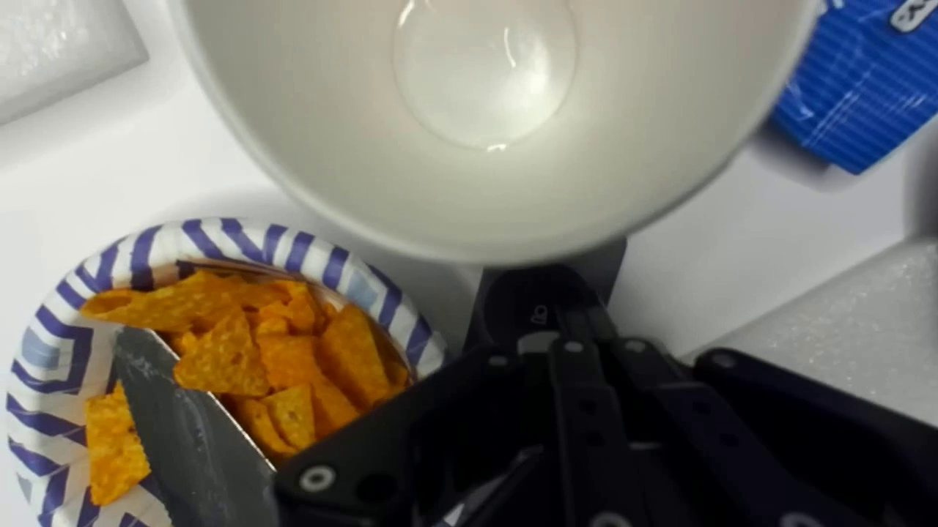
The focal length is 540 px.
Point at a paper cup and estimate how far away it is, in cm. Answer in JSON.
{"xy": [484, 205], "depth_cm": 10.8}
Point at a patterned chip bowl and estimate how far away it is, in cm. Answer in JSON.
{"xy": [58, 365], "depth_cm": 17.3}
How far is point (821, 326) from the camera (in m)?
0.193
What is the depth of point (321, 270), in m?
0.162
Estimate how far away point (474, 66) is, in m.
0.176
